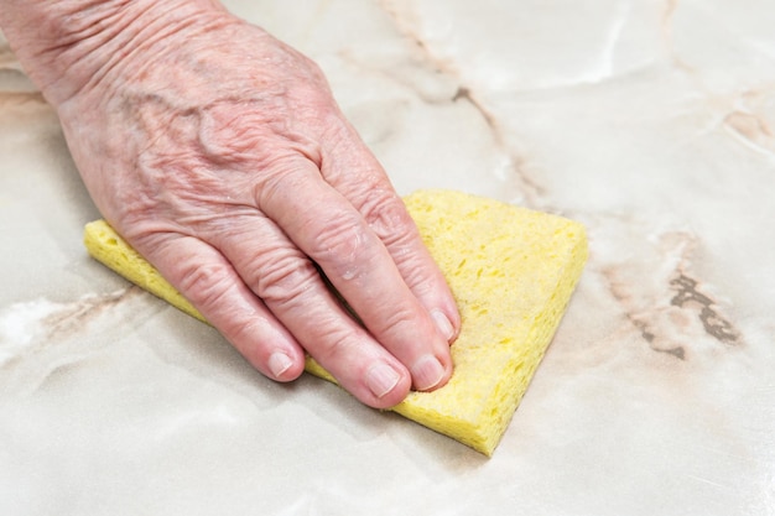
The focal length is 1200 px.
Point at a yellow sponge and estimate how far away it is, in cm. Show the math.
Pixel: (485, 287)
Endpoints: (92, 254), (563, 309)
Span in pixels = sqrt((563 - 92)^2 + (309 - 254)^2) = 474 px
True span: about 14.5 cm
Depth = focal length * true span / span in pixels = 1200 * 14.5 / 474 = 36.7 cm
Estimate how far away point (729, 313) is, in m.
0.382
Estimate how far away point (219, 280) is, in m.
0.365
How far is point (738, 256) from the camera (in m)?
0.401
